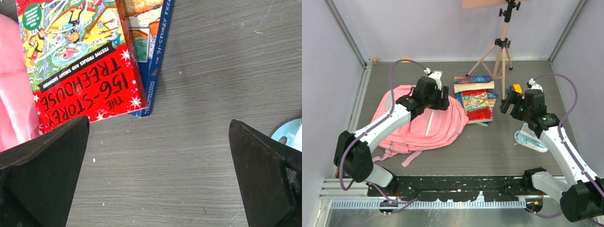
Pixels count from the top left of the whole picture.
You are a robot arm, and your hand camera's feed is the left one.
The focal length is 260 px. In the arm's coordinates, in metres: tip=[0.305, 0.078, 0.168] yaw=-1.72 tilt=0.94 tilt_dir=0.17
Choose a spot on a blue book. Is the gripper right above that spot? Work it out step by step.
Blue book: at (146, 11)
Where the gripper would land: (212, 109)
Offset right in the image ≈ -0.069 m
Offset up in the image ≈ 0.111 m
Image right, in the arm's axes = (cos(yaw), sin(yaw)) = (cos(-1.72), sin(-1.72)) = (-0.149, -0.989)
Image up, in the arm's axes = (-sin(yaw), cos(yaw)) = (0.989, -0.149)
Move = offset right * image right + offset up * image up = -0.069 * (-0.149, -0.989) + 0.111 * (0.989, -0.149) = (0.120, 0.052) m
Goal = tip + move = (0.305, 0.078) + (0.120, 0.052) = (0.425, 0.130) m
Length of the move = sqrt(0.120^2 + 0.052^2) = 0.131 m
Lined up (within 0.02 m)? 0.131 >= 0.02, so no
